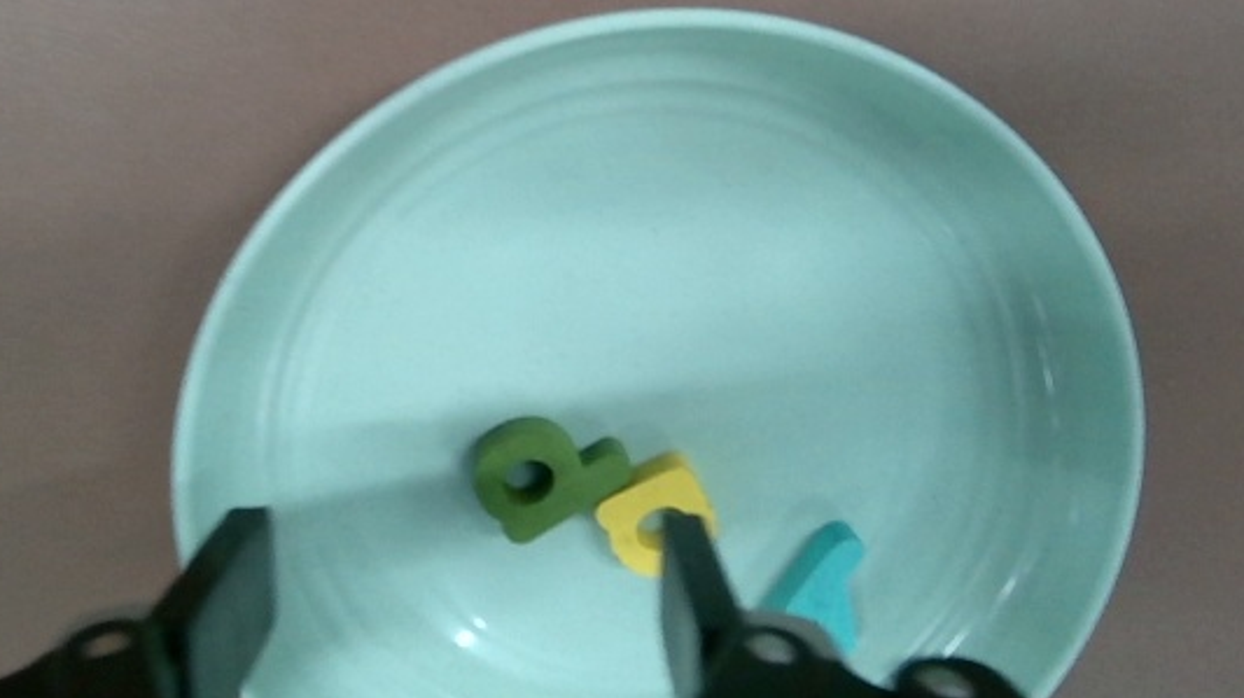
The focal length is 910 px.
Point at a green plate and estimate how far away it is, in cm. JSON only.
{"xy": [713, 222], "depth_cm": 19.4}
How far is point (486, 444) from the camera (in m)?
0.200
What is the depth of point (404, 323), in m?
0.195
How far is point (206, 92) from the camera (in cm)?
18.7
